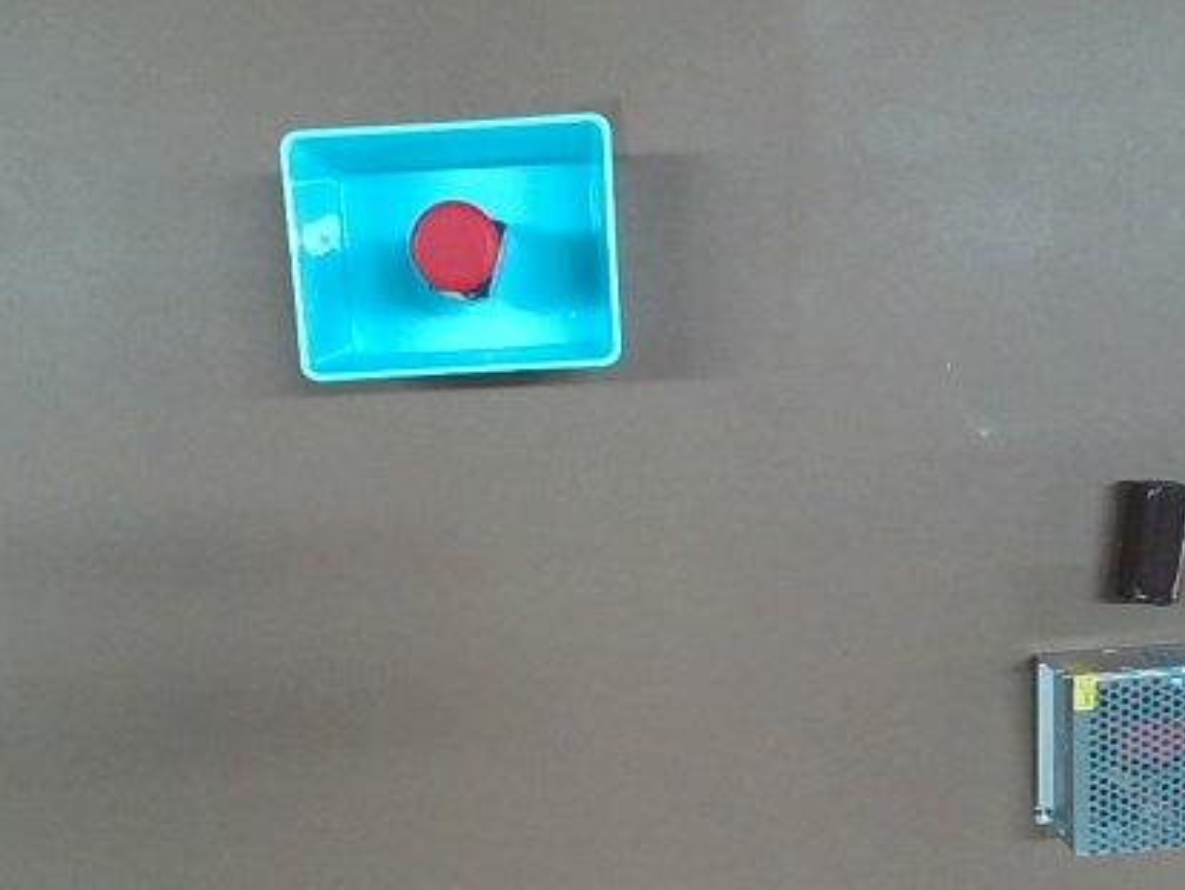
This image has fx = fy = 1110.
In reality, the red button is 3.8 cm wide.
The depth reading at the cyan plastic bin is 56.2 cm.
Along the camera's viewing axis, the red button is 47.9 cm out.
